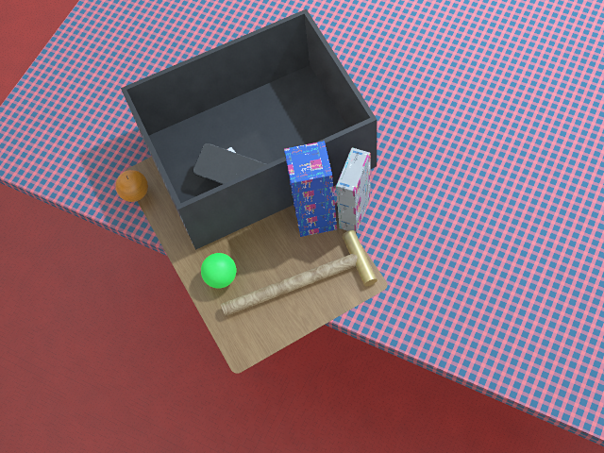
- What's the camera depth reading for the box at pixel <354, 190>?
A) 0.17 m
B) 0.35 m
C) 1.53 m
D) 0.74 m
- C
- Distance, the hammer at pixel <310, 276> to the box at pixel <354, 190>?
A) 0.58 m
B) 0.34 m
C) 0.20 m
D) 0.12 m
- C
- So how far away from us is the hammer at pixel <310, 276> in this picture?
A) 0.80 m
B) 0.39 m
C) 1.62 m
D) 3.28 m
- C
